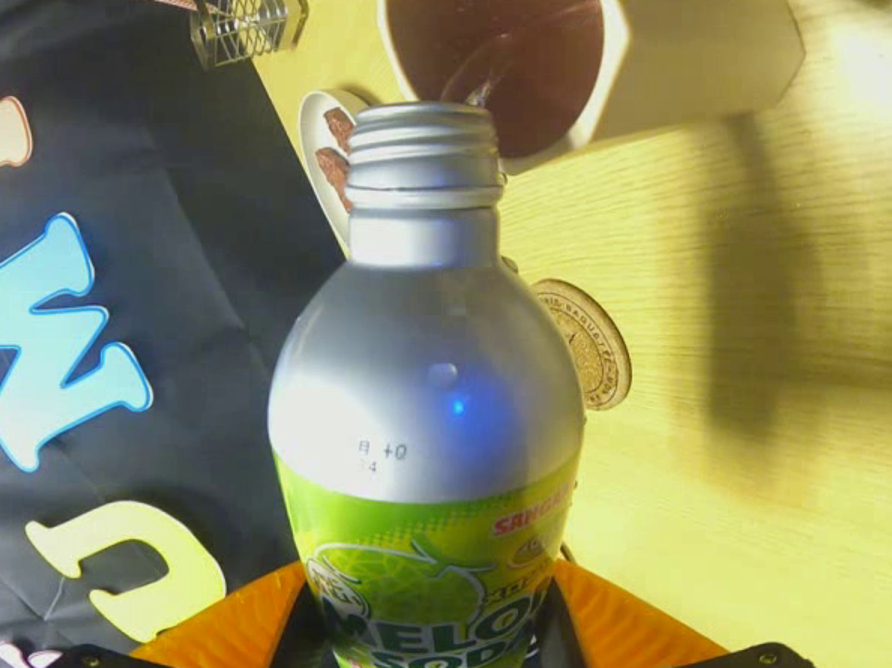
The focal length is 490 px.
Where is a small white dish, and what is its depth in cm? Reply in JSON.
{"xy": [325, 149], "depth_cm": 46.9}
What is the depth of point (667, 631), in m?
0.09
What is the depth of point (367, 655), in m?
0.10
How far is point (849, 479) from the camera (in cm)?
17.4
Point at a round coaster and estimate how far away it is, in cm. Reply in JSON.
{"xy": [587, 338], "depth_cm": 30.7}
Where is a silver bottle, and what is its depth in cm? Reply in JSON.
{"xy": [425, 382], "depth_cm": 7.4}
